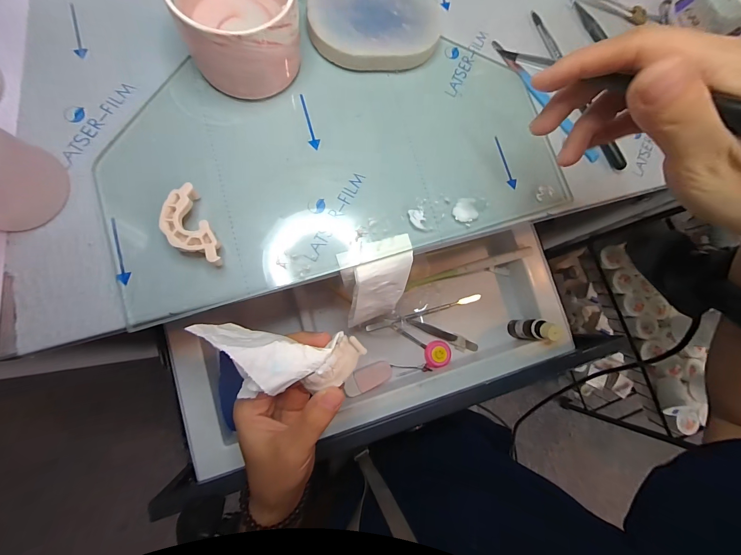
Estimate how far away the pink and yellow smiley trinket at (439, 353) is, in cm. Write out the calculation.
Edge pixels: (437, 340), (437, 368)
Actual span ≈ 3.6 cm
Span in the image = 368 − 340 = 28 px
Focal length ≈ 330 px
Depth = focal length × actual span ÷ span in the image = 330 × 3.6 ÷ 28 = 42.4 cm
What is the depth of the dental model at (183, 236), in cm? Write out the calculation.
Edge pixels: (183, 184), (220, 266)
Actual span ≈ 6.1 cm
Span in the image = √((220 − 183)² + (266 − 184)²) = 90 px
Depth = focal length × actual span ÷ span in the image = 330 × 6.1 ÷ 90 = 22.4 cm
